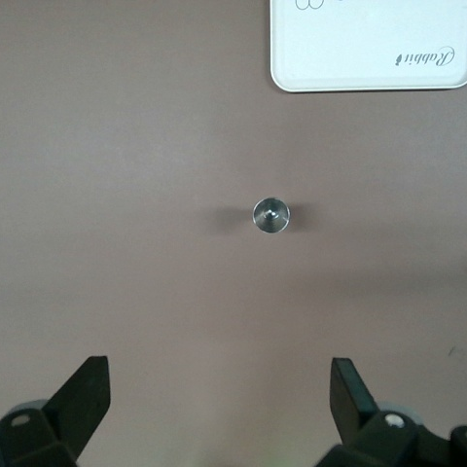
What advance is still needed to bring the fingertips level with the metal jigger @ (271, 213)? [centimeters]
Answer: 43.9
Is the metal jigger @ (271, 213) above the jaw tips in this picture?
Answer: yes
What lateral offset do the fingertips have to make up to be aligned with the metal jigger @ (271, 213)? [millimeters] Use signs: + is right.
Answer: +55
